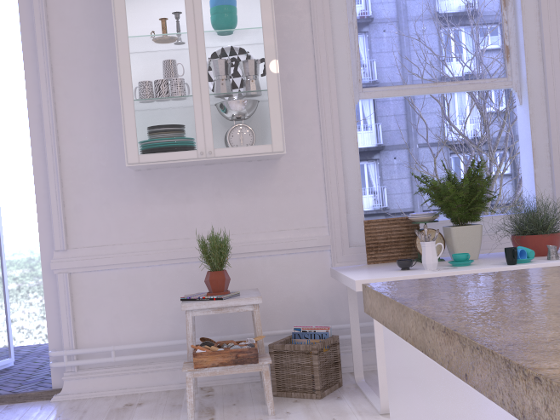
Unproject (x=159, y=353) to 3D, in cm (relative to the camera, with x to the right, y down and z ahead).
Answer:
(-67, 80, 417)

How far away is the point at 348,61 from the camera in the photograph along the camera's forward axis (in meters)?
4.36

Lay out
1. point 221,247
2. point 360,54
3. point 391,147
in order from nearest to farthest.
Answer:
point 221,247 → point 360,54 → point 391,147

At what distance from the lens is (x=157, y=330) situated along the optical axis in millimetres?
4231

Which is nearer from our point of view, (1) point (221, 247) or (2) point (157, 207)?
(1) point (221, 247)

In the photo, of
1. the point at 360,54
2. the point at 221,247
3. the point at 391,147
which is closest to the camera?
the point at 221,247

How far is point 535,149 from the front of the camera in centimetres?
445

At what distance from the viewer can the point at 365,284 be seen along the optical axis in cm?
117

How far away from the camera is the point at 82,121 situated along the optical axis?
13.8ft

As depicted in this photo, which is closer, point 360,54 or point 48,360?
point 360,54

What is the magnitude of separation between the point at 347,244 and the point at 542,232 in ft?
3.63

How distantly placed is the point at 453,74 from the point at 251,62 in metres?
1.34

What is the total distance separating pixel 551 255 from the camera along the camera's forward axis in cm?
347

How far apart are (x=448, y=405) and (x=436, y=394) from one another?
0.04m

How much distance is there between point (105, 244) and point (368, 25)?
199cm

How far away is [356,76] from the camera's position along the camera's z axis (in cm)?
446

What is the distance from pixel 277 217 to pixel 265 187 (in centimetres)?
18

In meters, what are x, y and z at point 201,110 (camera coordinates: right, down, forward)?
(-0.40, -0.51, 3.86)

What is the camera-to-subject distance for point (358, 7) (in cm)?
448

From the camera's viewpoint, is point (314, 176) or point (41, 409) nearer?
point (41, 409)

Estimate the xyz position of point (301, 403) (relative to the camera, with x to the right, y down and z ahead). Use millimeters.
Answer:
(106, 944, 3680)

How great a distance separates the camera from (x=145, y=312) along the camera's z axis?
423 centimetres

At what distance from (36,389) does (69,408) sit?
616mm
